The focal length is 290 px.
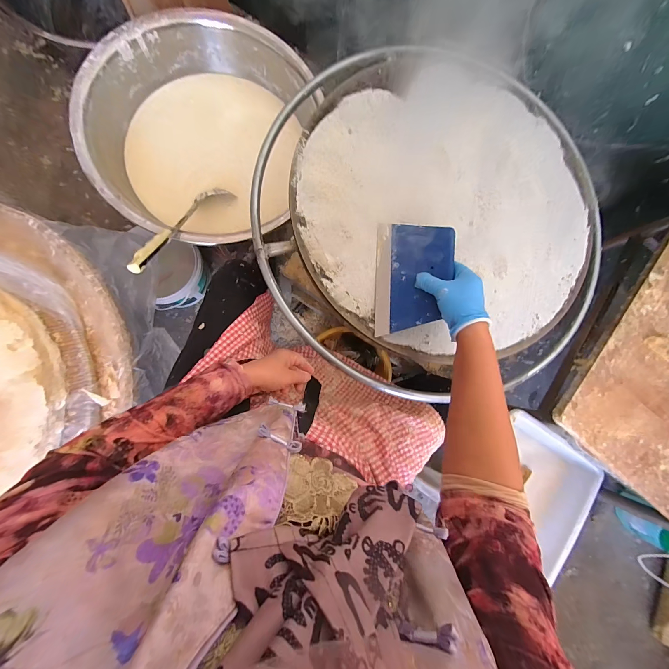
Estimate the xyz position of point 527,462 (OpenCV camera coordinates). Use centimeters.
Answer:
(50.4, 33.6, 75.3)

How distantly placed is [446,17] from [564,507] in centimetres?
124.5

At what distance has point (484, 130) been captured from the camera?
1.830ft

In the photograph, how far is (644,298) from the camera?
23.65 inches

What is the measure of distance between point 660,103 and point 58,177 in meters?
1.743

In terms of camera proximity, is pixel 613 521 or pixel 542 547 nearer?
pixel 542 547

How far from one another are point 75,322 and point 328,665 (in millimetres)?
704

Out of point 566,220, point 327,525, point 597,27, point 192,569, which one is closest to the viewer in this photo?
point 192,569

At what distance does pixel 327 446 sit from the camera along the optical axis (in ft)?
1.345

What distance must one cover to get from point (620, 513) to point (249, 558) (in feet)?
5.382

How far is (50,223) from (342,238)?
0.573 meters

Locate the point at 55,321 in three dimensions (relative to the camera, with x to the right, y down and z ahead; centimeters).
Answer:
(-55.5, -2.7, 57.3)

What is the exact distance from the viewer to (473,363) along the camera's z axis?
1.242 ft

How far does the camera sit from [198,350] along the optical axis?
51.1cm

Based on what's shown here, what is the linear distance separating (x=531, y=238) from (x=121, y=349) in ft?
2.687

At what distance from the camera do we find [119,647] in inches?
5.09

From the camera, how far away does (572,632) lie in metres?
1.104

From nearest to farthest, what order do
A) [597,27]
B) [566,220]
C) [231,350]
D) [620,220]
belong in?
[231,350]
[566,220]
[597,27]
[620,220]

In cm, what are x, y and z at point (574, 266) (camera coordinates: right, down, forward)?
(46.5, -13.2, 55.9)

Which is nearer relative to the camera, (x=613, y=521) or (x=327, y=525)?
(x=327, y=525)

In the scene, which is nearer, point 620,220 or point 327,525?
point 327,525

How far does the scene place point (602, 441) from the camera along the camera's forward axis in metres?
0.554

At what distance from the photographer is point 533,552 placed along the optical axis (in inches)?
10.89
